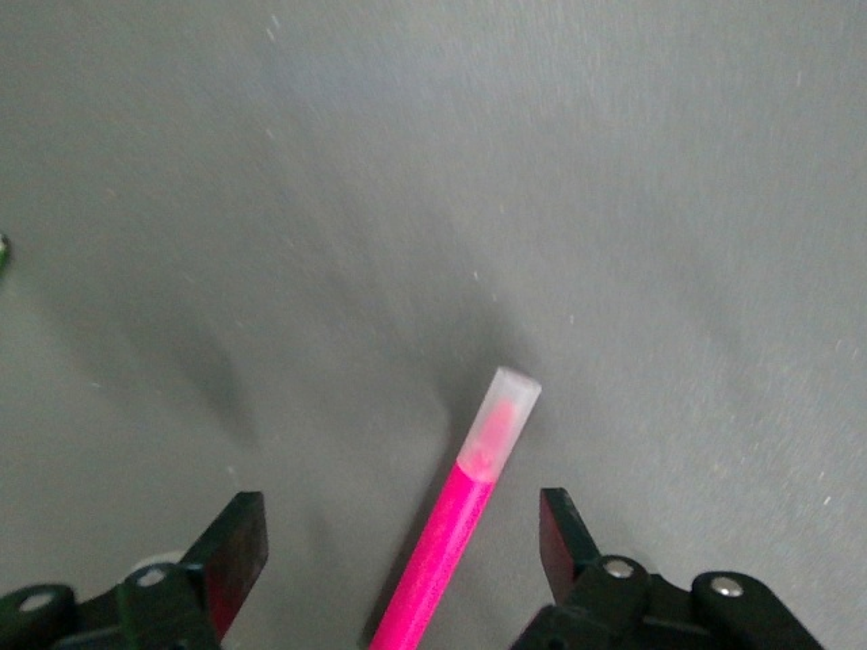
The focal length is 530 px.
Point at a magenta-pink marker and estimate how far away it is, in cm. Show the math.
Pixel: (466, 523)
Edge pixels: (434, 506), (475, 526)
Apparent span = sqrt((475 - 434)^2 + (526 - 506)^2) = 46 px
Real span: about 1.6 cm
Distance from the camera = focal length * real span / apparent span = 530 * 1.6 / 46 = 18.4 cm
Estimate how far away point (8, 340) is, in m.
0.198
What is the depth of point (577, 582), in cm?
10.5
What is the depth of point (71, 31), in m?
0.174
